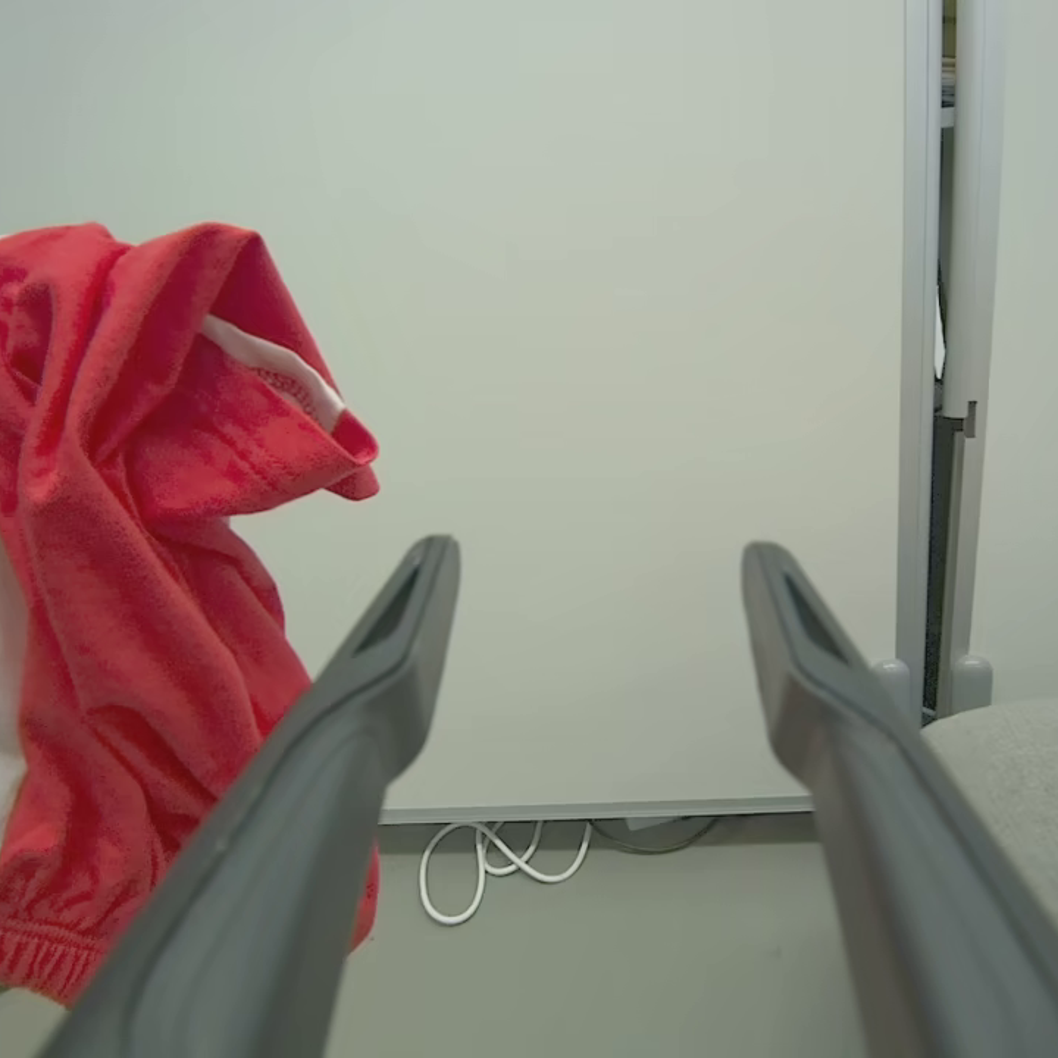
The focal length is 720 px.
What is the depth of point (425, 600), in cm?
9.3
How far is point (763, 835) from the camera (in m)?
0.85
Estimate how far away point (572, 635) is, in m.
0.76
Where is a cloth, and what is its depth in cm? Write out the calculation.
Pixel: (80, 681)
Endpoints: (48, 995), (165, 237)
Apparent span = sqrt((165 - 48)^2 + (995 - 237)^2) = 767 px
Actual span ≈ 17.7 cm
Depth = focal length * actual span / apparent span = 720 * 17.7 / 767 = 16.6 cm
